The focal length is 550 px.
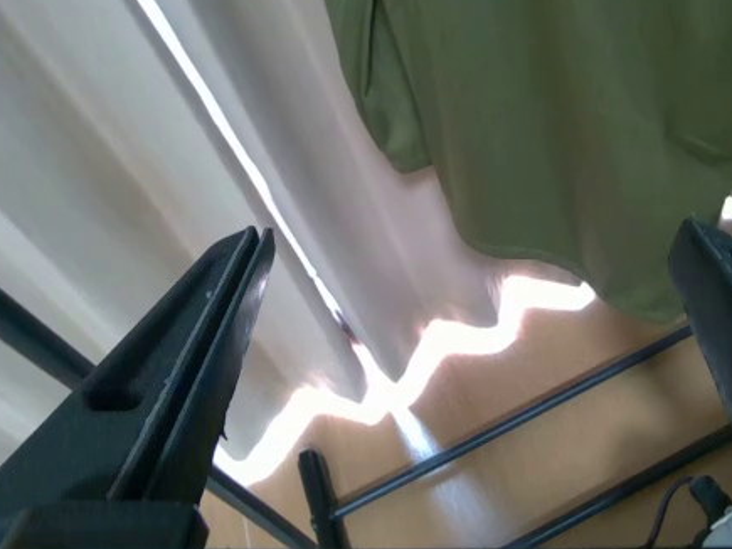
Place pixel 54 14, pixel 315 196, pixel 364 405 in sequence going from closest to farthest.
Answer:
pixel 54 14 < pixel 315 196 < pixel 364 405

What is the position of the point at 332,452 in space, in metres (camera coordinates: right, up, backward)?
(-0.051, -0.284, -0.896)

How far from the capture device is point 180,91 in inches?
20.00

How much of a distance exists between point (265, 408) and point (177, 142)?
1.532 feet

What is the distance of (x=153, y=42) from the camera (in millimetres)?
477

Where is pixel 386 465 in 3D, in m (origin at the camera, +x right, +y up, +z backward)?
(0.033, -0.293, -0.851)

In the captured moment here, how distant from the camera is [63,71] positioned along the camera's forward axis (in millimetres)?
472

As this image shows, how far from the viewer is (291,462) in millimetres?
902

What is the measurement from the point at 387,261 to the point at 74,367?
1.474ft

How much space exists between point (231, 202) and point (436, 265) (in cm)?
33.9

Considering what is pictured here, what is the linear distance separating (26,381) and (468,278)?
588mm

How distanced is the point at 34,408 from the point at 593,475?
72.4cm

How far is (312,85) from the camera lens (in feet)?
1.90

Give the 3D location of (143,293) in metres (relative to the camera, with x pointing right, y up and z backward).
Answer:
(-0.249, -0.021, -0.654)

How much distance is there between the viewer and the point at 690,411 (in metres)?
0.75

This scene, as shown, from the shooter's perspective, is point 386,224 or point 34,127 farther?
point 386,224

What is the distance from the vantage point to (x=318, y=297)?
717mm

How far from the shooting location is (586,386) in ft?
2.68

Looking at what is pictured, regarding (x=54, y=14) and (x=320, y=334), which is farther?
(x=320, y=334)

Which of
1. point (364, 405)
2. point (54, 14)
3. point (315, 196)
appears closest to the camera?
point (54, 14)

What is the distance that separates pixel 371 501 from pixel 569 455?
299 mm

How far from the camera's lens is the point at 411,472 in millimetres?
829

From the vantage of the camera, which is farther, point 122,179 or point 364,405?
point 364,405
